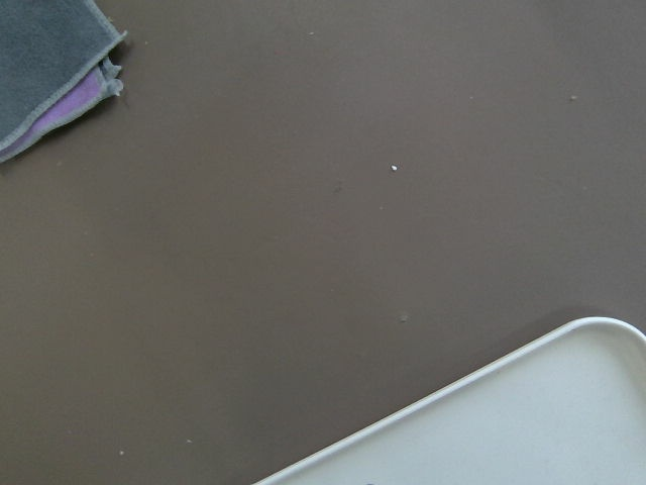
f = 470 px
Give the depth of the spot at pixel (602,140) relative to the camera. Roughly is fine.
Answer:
It's roughly 28 centimetres from the lens.
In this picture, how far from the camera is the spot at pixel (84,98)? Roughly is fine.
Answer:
It's 32 centimetres away.
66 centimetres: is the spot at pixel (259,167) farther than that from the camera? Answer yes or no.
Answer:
No.
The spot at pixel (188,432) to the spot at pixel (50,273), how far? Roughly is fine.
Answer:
Straight line: 15 centimetres.
